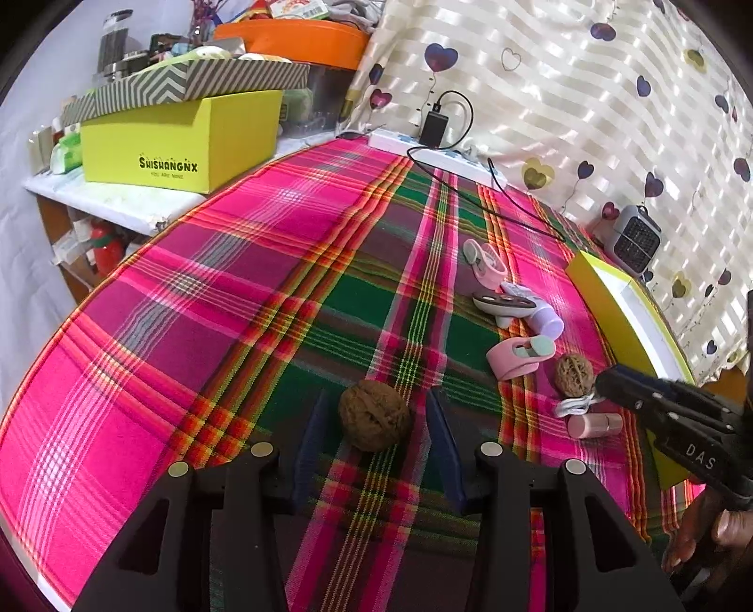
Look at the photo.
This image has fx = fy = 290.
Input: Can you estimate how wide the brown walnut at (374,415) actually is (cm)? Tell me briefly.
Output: Width-wise, the brown walnut at (374,415) comes in at 2.8 centimetres.
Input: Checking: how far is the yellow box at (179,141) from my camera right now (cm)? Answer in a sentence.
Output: From where the picture was taken, the yellow box at (179,141) is about 18.4 centimetres away.
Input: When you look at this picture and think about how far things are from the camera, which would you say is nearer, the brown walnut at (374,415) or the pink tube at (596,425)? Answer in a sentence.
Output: Between the brown walnut at (374,415) and the pink tube at (596,425), the one more in the foreground is the brown walnut.
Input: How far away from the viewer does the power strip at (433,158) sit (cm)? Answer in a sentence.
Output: The z-distance from the camera to the power strip at (433,158) is 43.4 centimetres.
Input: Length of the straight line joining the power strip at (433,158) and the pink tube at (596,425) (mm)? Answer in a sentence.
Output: From the power strip at (433,158) to the pink tube at (596,425) it is 456 millimetres.
